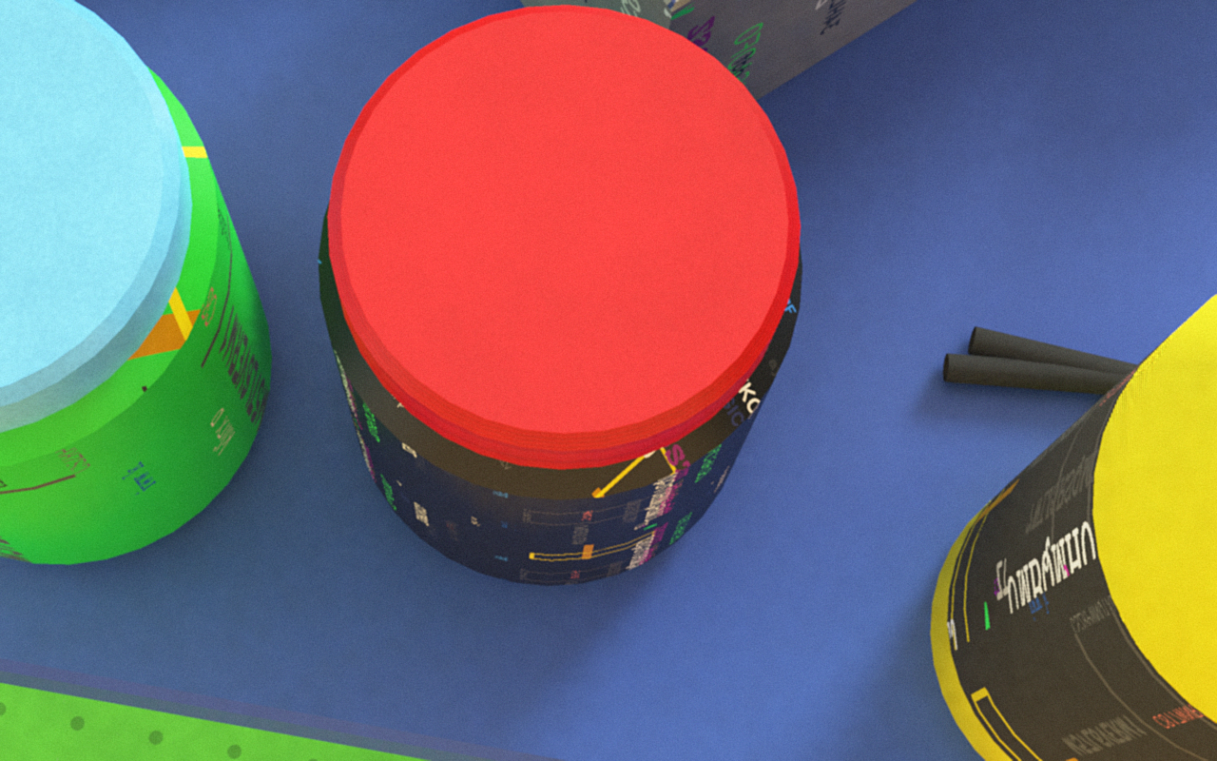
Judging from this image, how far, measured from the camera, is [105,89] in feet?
0.934

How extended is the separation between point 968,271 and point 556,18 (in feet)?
0.419

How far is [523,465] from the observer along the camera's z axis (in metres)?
0.287

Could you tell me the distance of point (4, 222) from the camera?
27.9cm

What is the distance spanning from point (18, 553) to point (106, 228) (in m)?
0.093

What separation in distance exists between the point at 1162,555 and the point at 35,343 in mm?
150

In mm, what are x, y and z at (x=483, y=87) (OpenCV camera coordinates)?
(-18, -42, 288)

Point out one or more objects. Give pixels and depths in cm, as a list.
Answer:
- jar [558,288]: 28.1 cm

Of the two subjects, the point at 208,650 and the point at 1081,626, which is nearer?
the point at 1081,626

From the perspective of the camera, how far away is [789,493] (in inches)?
14.79

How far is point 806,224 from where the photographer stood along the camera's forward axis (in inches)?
15.36

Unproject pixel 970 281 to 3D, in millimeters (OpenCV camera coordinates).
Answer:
(69, -19, 389)

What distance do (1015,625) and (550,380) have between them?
87 mm

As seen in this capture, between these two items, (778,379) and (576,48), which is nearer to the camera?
(576,48)

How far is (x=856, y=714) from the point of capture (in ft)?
1.198

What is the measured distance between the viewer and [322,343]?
37.9 centimetres

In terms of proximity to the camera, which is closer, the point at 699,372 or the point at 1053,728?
the point at 699,372

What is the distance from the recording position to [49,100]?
0.931 ft
